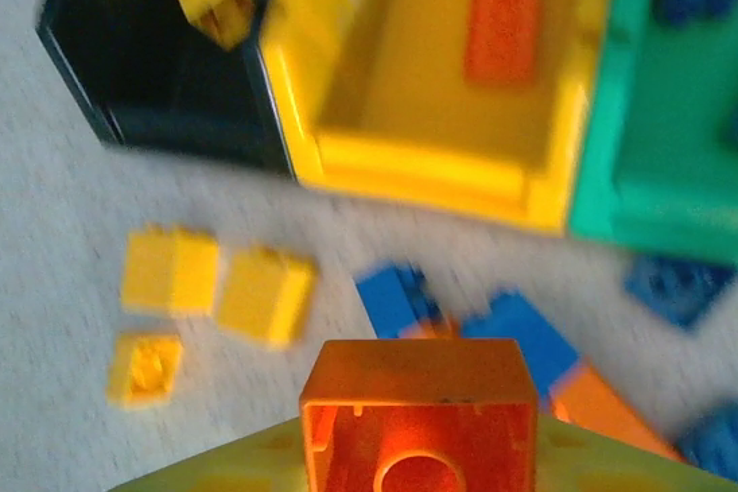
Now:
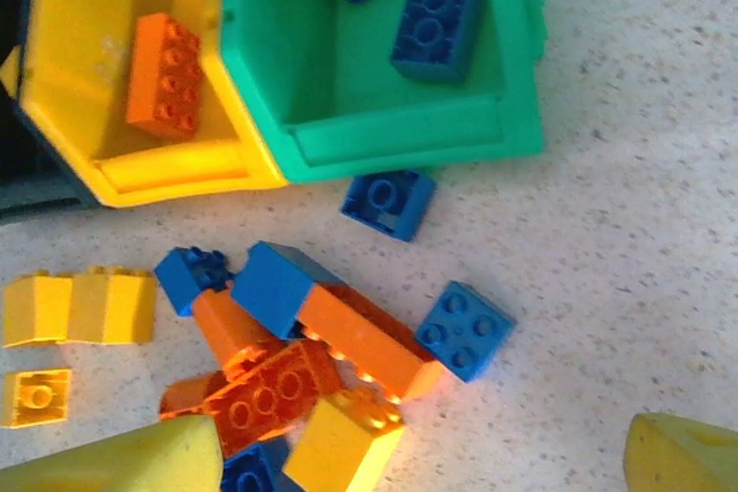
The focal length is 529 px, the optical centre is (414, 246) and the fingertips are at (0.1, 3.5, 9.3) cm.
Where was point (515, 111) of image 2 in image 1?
out of view
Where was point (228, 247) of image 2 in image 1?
[430, 266]
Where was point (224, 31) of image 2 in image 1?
[608, 54]
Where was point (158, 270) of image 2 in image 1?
[362, 282]
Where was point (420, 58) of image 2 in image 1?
out of view
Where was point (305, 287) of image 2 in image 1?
[567, 358]
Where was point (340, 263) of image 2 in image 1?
[575, 330]
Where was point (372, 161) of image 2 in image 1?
[691, 242]
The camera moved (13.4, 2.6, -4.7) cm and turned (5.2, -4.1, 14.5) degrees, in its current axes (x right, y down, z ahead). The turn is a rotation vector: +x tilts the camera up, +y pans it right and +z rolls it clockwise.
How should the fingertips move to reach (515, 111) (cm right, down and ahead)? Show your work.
In image 1: out of view, so can't triangulate
Estimated depth ≈ 20.0 cm
Right of the camera = (x - centre x) * depth / focal length = (515 - 414) * 20.0 / 529 = 3.8 cm
Down from the camera = (y - centre y) * depth / focal length = (111 - 246) * 20.0 / 529 = -5.1 cm
Offset = (right, down, depth) - fingertips = (3.8, -5.1, 20.0) - (0.1, 3.5, 9.3) = (3.7, -8.6, 10.7) cm
Would closing now pinch that exact spot? no
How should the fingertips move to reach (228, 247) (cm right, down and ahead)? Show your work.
In image 1: (430, 266)
Lens distortion: small
With the camera's turn undone = (430, 266) rotated by (-5.2, 4.1, -14.5) degrees = (479, 305)
Shift in x = 479 - 228 = 251 px
Pixels from centre = 479 - 414 = 65 px
Depth = (focal length * move right - pixels from centre * move ahead) / shift = (529 * 13.4 - 65 * (-4.7)) / 251 = (7088.6 - (-305.5)) / 251 = 7394.1 / 251 = 29.5 cm
Right of the camera = (x - centre x) * depth / focal length = (228 - 414) * 29.5 / 529 = -10.4 cm
Down from the camera = (y - centre y) * depth / focal length = (247 - 246) * 29.5 / 529 = 0.1 cm
Offset = (right, down, depth) - fingertips = (-10.4, 0.1, 29.5) - (0.1, 3.5, 9.3) = (-10.5, -3.4, 20.2) cm
Would closing now pinch that exact spot? no
